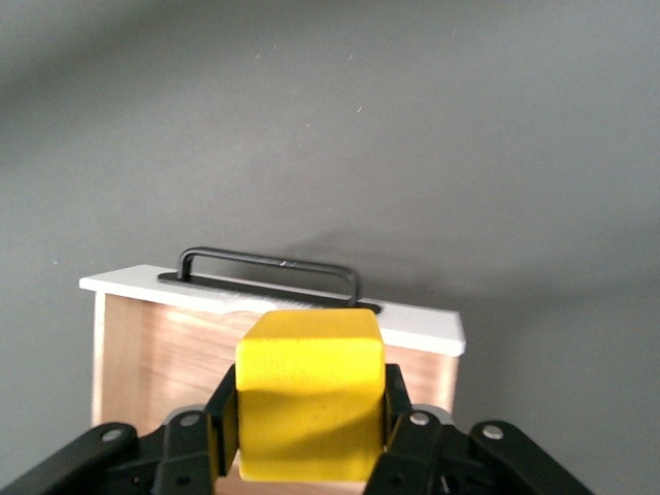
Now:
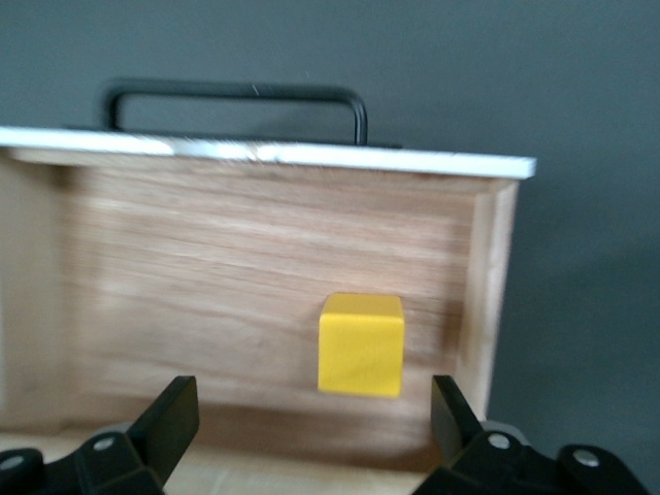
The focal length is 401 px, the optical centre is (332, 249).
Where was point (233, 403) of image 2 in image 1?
hidden
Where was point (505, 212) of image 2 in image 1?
[452, 368]
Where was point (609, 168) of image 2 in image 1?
[575, 299]
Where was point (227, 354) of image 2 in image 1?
hidden
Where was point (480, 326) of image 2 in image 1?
hidden
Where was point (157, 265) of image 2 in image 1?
[209, 363]
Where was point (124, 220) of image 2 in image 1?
[188, 329]
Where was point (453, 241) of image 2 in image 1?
[423, 371]
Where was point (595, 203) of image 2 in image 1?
[563, 326]
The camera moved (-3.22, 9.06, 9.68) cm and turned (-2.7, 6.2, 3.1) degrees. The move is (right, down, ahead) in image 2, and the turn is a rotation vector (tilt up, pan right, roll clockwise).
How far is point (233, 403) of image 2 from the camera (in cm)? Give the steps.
Match in image 1: hidden, so can't triangulate
Depth by eye ≈ 30.1 cm
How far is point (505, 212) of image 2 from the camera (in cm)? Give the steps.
Match in image 1: (452, 368)
Lens distortion: small
Corrected for the turn = (452, 368) rotated by (2.7, -6.2, -3.1) degrees = (410, 340)
Parallax in y = 340 − 212 = 128 px
Pixels from centre = 340 − 249 = 91 px
Depth = (focal length × move down − pixels from centre × move ahead) / parallax = (401 × 9.06 − 91 × 9.68) / 128 = (3633.06 − 880.88) / 128 = 2752.18 / 128 = 21.5 cm
